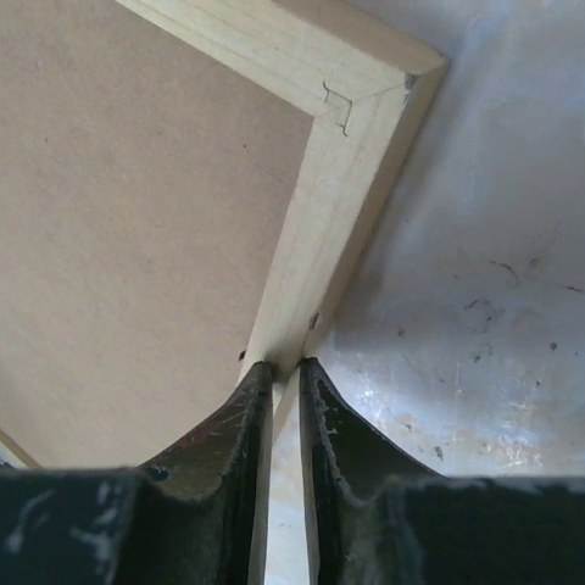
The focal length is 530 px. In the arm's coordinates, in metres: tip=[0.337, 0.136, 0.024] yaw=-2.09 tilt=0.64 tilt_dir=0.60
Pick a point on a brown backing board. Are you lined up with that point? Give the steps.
Brown backing board: at (40, 167)
Where the gripper would land if lowered straight down: (305, 350)
Error right in the picture ≈ -0.101 m
Error up in the picture ≈ 0.037 m
Picture right, in the arm's axes = (cos(yaw), sin(yaw)) = (cos(-2.09), sin(-2.09)) = (-0.496, -0.868)
Picture up, in the arm's axes = (-sin(yaw), cos(yaw)) = (0.868, -0.496)
Move = error right · picture right + error up · picture up = -0.101 · (-0.496, -0.868) + 0.037 · (0.868, -0.496) = (0.082, 0.069) m
New position = tip + move = (0.337, 0.136) + (0.082, 0.069) = (0.419, 0.205) m
Distance to move = √(0.082² + 0.069²) = 0.107 m
Lined up (within 0.02 m)? 0.107 ≥ 0.02, so no
